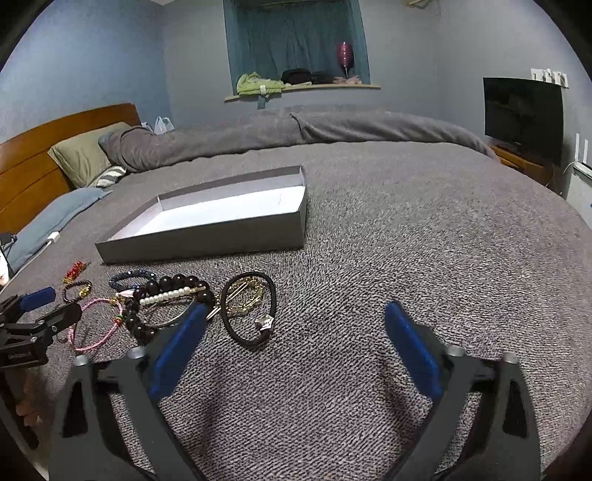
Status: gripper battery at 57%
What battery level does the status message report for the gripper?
The gripper battery is at 57%.
What is the distance between the camera and the spot at 425,409? Tell me briefly.
Roughly 8.7 cm.
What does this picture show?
It shows a bedroom seen from a gripper's camera, with a pile of bracelets and an open, shallow box on a bed.
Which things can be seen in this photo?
There are bracelets, an open box, pillows, a grey-covered bed, a black screen, a curtained window, a balloon and gripper jaws with blue pads.
Given the spot at 325,185 and the grey blanket at 407,229, return the one farther from the camera. Tell me briefly.
Looks like the spot at 325,185.
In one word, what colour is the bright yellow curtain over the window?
Blue
